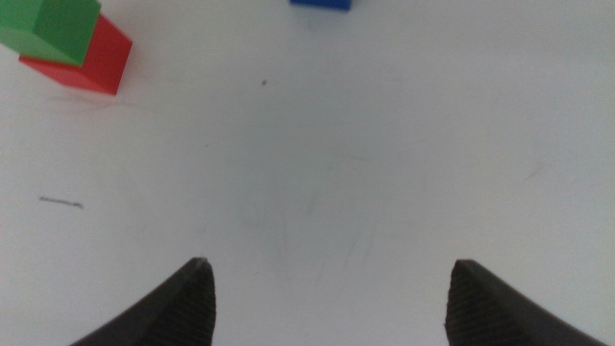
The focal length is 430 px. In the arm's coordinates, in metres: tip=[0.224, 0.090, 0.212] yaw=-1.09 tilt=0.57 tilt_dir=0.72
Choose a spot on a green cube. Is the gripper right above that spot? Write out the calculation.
Green cube: pixel (45, 25)
Spot straight below the gripper: (359, 271)
Offset right in the picture ≈ -0.188 m
Offset up in the picture ≈ 0.149 m
Picture right, in the arm's axes = (cos(yaw), sin(yaw)) = (cos(-1.09), sin(-1.09)) = (0.462, -0.887)
Picture up, in the arm's axes = (-sin(yaw), cos(yaw)) = (0.887, 0.462)
Move = offset right × picture right + offset up × picture up = -0.188 × (0.462, -0.887) + 0.149 × (0.887, 0.462) = (0.045, 0.236) m
New position = tip + move = (0.224, 0.090) + (0.045, 0.236) = (0.269, 0.326) m
Length of the move = √(0.045² + 0.236²) = 0.240 m
Lined up (within 0.02 m)? 0.240 ≥ 0.02, so no
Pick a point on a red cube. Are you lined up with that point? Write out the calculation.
Red cube: pixel (97, 77)
Spot straight below the gripper: (359, 271)
Offset right in the picture ≈ -0.200 m
Offset up in the picture ≈ 0.146 m
Picture right, in the arm's axes = (cos(yaw), sin(yaw)) = (cos(-1.09), sin(-1.09)) = (0.462, -0.887)
Picture up, in the arm's axes = (-sin(yaw), cos(yaw)) = (0.887, 0.462)
Move = offset right × picture right + offset up × picture up = -0.200 × (0.462, -0.887) + 0.146 × (0.887, 0.462) = (0.037, 0.245) m
New position = tip + move = (0.224, 0.090) + (0.037, 0.245) = (0.261, 0.335) m
Length of the move = √(0.037² + 0.245²) = 0.248 m
Lined up (within 0.02 m)? 0.248 ≥ 0.02, so no
